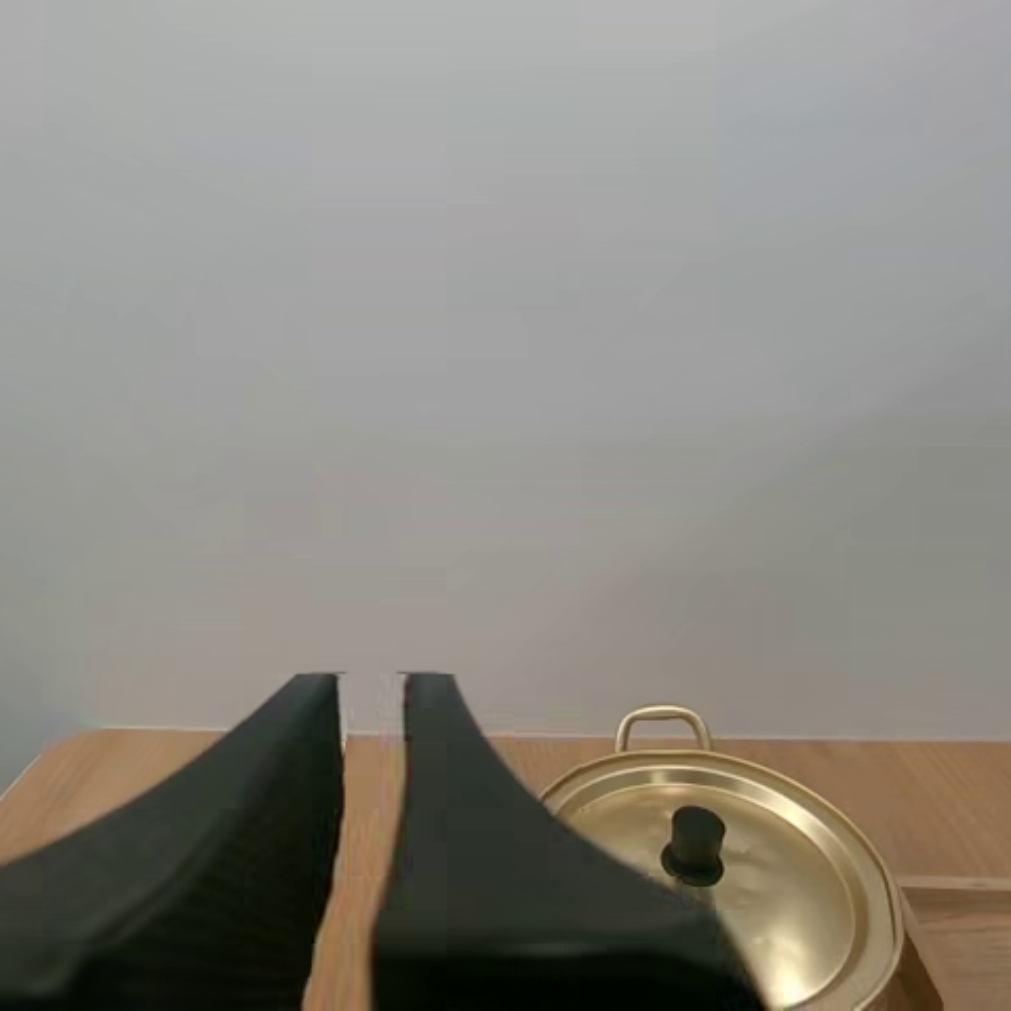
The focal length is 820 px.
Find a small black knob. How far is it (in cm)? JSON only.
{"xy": [691, 854], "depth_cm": 35.7}
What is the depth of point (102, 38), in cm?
42.8
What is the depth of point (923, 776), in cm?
53.1
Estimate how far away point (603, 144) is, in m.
0.436
